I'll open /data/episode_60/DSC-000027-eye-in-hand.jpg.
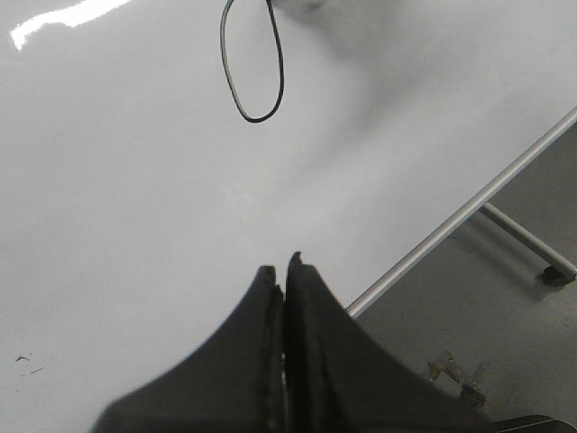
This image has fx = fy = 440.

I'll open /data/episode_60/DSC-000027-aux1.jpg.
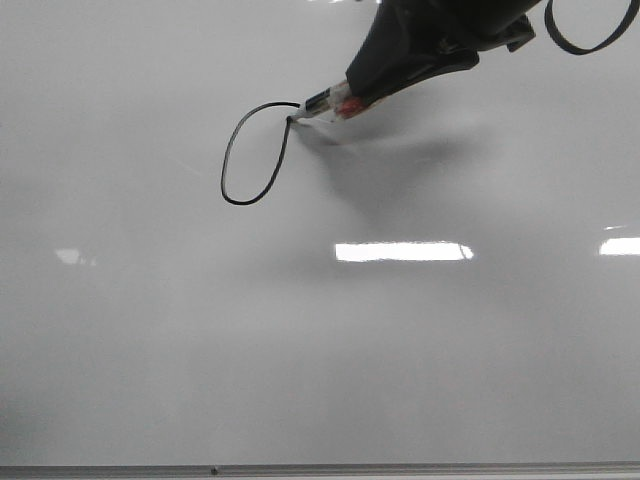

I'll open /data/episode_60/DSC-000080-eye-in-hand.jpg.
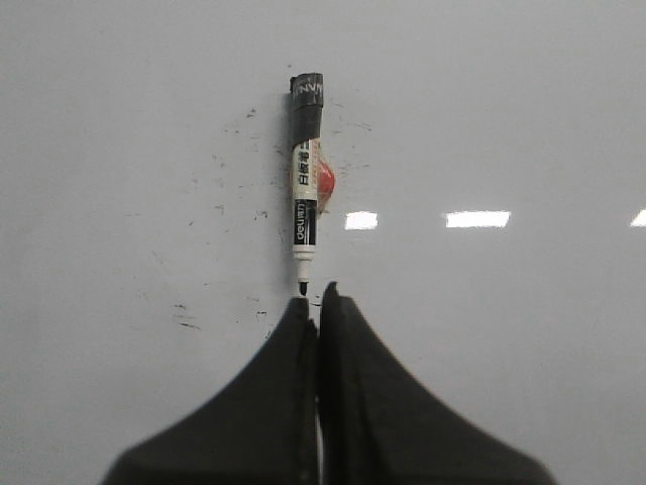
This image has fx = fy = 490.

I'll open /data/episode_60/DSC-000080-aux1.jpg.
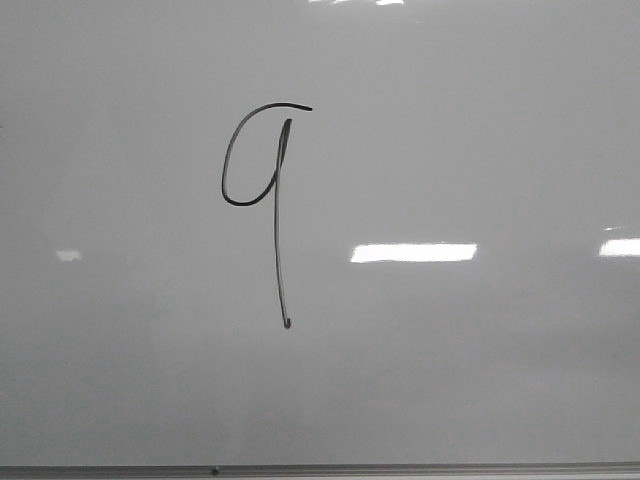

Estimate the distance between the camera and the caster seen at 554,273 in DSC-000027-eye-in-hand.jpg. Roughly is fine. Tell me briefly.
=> 1263 mm, roughly.
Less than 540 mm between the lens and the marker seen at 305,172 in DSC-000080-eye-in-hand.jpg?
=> yes
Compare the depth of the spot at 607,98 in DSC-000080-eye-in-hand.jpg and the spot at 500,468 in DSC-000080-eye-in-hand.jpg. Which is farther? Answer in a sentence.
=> That's the spot at 607,98 in DSC-000080-eye-in-hand.jpg.
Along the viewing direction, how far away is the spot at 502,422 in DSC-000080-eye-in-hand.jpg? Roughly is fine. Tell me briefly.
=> Looks like 319 mm.
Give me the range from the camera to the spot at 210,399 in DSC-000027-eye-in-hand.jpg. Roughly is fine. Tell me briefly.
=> Maybe 62 mm.
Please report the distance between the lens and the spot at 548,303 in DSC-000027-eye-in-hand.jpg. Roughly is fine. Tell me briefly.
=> Somewhere near 1221 mm.
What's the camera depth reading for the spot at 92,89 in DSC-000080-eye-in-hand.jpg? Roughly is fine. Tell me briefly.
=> Looks like 346 mm.
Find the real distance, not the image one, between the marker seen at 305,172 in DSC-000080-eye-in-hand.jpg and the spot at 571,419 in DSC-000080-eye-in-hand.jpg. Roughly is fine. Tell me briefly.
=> 231 mm
